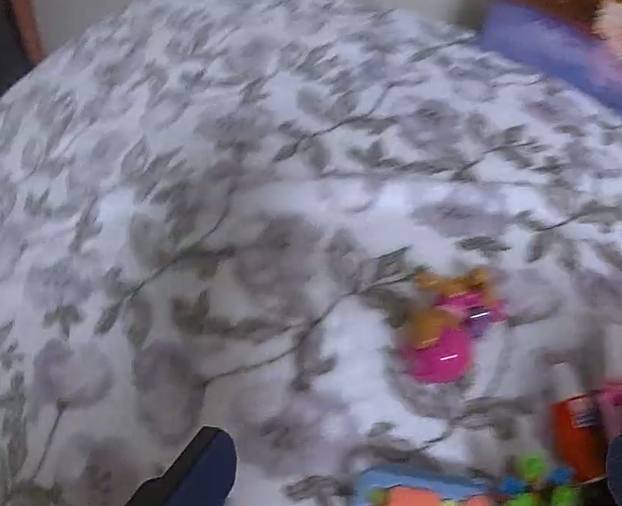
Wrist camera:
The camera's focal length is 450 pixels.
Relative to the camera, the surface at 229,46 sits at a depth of 45.5 centimetres.
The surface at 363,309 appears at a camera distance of 27.4 centimetres.
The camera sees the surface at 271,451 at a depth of 22.9 centimetres.
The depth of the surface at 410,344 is 23.4 centimetres.
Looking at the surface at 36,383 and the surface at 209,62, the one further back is the surface at 209,62.
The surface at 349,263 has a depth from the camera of 29.2 centimetres.
